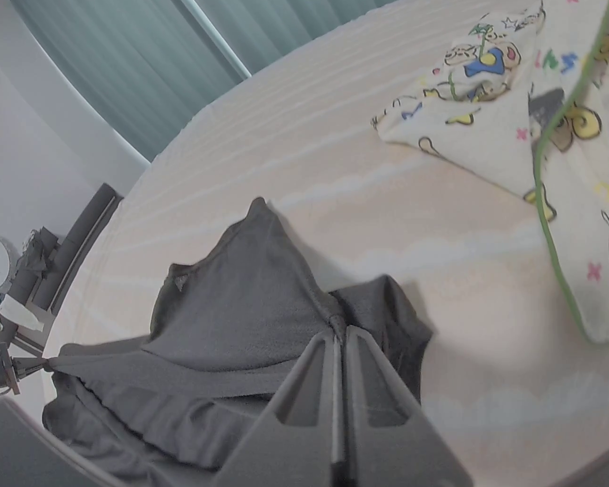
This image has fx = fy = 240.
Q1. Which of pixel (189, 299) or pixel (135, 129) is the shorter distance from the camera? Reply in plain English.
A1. Depth-wise, of pixel (189, 299) and pixel (135, 129), the nearer is pixel (189, 299).

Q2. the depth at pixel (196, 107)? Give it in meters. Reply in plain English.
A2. The camera is separated from pixel (196, 107) by 1.59 m.

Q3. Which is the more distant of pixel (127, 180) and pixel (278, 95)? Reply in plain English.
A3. Measured from the camera, the farther of pixel (127, 180) and pixel (278, 95) is pixel (127, 180).

